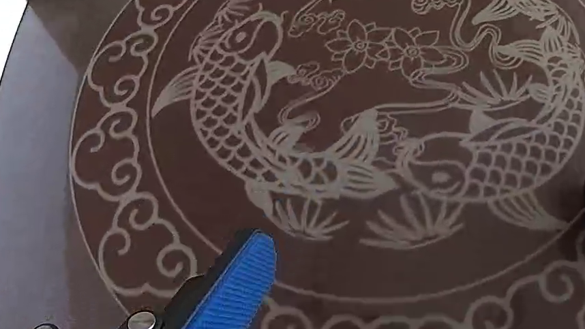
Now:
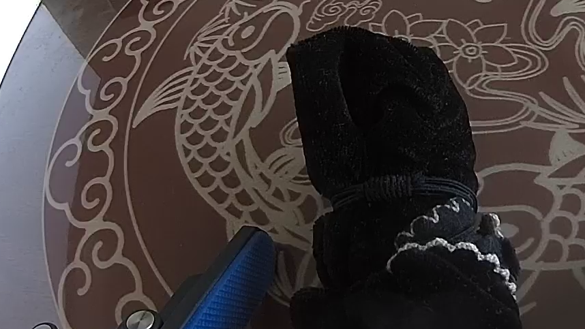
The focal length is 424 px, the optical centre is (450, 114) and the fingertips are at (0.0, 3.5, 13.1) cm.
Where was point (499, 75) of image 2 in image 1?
[433, 70]
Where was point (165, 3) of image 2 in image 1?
[161, 10]
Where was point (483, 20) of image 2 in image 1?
[421, 28]
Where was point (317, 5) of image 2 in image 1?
[294, 15]
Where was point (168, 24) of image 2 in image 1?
[168, 29]
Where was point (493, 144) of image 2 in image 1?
[429, 119]
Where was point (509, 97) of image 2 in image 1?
[440, 86]
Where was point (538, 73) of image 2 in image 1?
[461, 68]
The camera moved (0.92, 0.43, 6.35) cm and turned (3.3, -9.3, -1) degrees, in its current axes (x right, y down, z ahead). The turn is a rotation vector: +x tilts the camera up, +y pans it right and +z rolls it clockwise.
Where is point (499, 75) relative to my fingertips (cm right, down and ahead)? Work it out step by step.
In image 1: (433, 70)
Lens distortion: small
Without the rotation = (433, 70) rotated by (-3.3, 9.3, 1) degrees = (503, 95)
Disparity in y = 95 − 75 = 20 px
Pixels from centre = 95 − 114 = -19 px
Depth = (focal length × move down − pixels from centre × move ahead) / disparity = (424 × 0.43 − (-19) × 6.35) / 20 = (182.32 − (-120.65)) / 20 = 302.97 / 20 = 15.1 cm
Right of the camera = (x − centre x) × depth / focal length = (499 − 450) × 15.1 / 424 = 1.7 cm
Down from the camera = (y − centre y) × depth / focal length = (75 − 114) × 15.1 / 424 = -1.4 cm
From the fingertips = (right, down, depth) − fingertips = (1.7, -1.4, 15.1) − (0.0, 3.5, 13.1) = (1.7, -4.9, 2.0) cm
Would closing now pinch that exact spot? no
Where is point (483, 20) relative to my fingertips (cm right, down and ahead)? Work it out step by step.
In image 1: (421, 28)
Lens distortion: small
Without the rotation = (421, 28) rotated by (-3.3, 9.3, 1) degrees = (491, 53)
Disparity in y = 53 − 20 = 33 px
Pixels from centre = 53 − 114 = -61 px
Depth = (focal length × move down − pixels from centre × move ahead) / disparity = (424 × 0.43 − (-61) × 6.35) / 33 = (182.32 − (-387.35)) / 33 = 569.67 / 33 = 17.3 cm
Right of the camera = (x − centre x) × depth / focal length = (483 − 450) × 17.3 / 424 = 1.3 cm
Down from the camera = (y − centre y) × depth / focal length = (20 − 114) × 17.3 / 424 = -3.8 cm
From the fingertips = (right, down, depth) − fingertips = (1.3, -3.8, 17.3) − (0.0, 3.5, 13.1) = (1.3, -7.3, 4.2) cm
Would closing now pinch that exact spot? no
